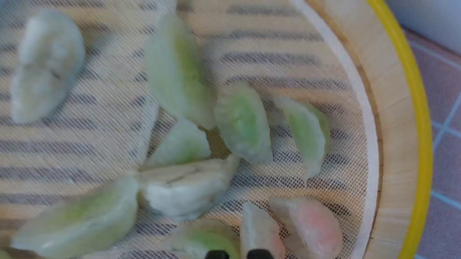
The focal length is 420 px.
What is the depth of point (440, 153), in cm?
26.3
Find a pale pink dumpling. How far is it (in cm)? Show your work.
Position in the image: (313, 242)
Edges: (285, 243), (330, 211)
Apparent span = √((330 - 285)² + (243 - 211)²) = 55 px
True span ≈ 3.0 cm
Distance from the camera = focal length × true span / apparent span = 420 × 3.0 / 55 = 22.9 cm
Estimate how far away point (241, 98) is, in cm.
21.9
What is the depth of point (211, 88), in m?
0.229
